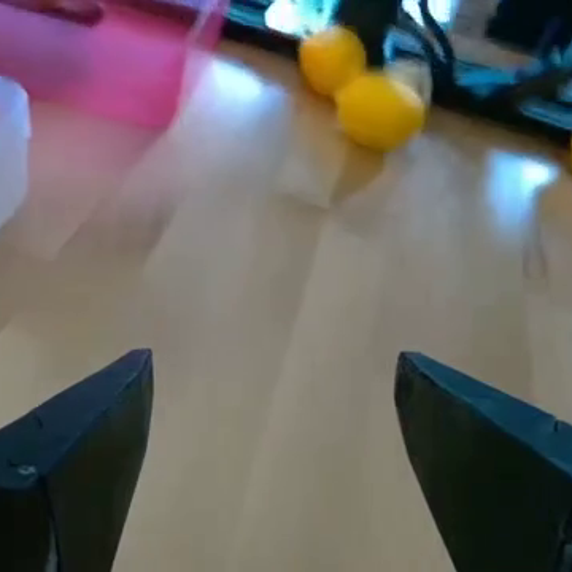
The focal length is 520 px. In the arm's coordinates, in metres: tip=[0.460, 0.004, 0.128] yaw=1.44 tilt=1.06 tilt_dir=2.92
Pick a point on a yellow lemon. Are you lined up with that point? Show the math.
Yellow lemon: at (332, 54)
Spot straight below the gripper: (194, 547)
Offset right in the picture ~ 0.095 m
Offset up in the picture ~ 0.364 m
Picture right, in the arm's axes = (cos(yaw), sin(yaw)) = (cos(1.44), sin(1.44)) = (0.130, 0.991)
Picture up, in the arm's axes = (-sin(yaw), cos(yaw)) = (-0.991, 0.130)
Move = offset right * picture right + offset up * picture up = 0.095 * (0.130, 0.991) + 0.364 * (-0.991, 0.130) = (-0.348, 0.141) m
New position = tip + move = (0.460, 0.004) + (-0.348, 0.141) = (0.112, 0.145) m
Distance to move = sqrt((-0.348)**2 + 0.141**2) = 0.375 m
Lined up (within 0.02 m)? 0.375 >= 0.02, so no
